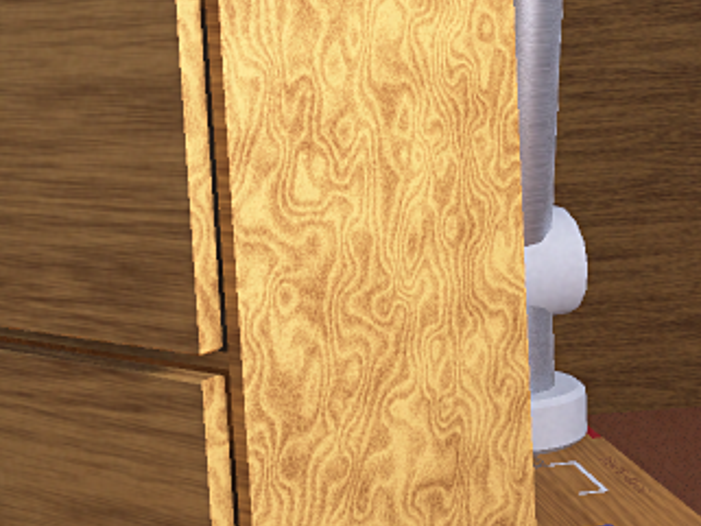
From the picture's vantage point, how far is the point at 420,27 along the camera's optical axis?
661 millimetres

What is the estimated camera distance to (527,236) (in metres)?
1.003

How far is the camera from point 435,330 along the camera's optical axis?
0.684m

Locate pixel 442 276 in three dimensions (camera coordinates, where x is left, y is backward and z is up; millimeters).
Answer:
(-39, -686, -5)

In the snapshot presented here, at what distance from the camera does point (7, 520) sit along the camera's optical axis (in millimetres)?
672

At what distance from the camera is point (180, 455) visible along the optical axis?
600mm

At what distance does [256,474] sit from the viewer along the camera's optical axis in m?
0.599

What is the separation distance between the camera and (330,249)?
625 mm

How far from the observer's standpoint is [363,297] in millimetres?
643

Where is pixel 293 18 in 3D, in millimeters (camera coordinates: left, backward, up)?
(21, -597, 92)

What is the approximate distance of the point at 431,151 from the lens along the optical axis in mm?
673
